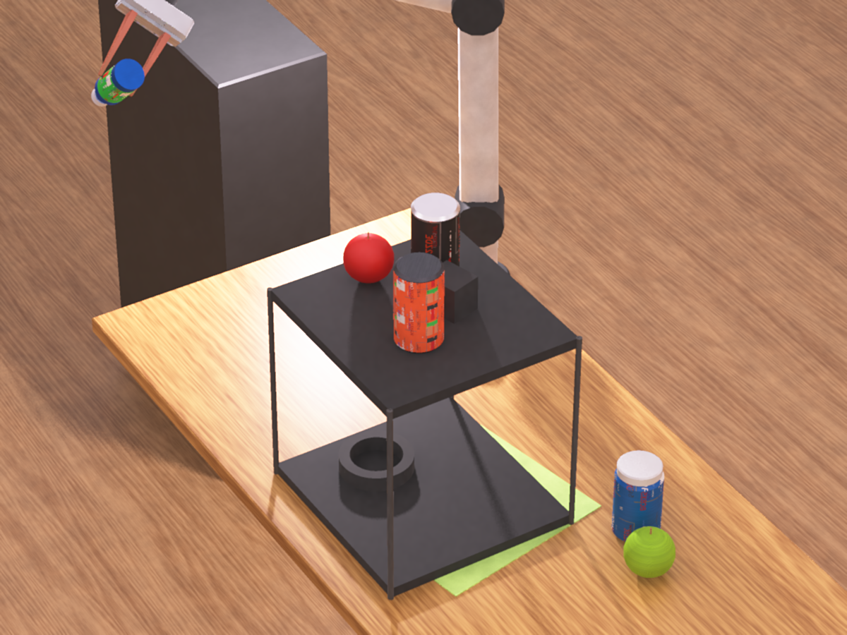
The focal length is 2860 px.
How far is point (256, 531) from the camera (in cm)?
533.2
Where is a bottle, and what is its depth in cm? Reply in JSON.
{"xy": [118, 82], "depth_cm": 415.7}
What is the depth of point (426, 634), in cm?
380.0
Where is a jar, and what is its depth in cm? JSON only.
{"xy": [637, 493], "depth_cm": 388.6}
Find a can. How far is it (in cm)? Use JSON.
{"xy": [436, 226], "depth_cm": 380.3}
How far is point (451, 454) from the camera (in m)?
4.076
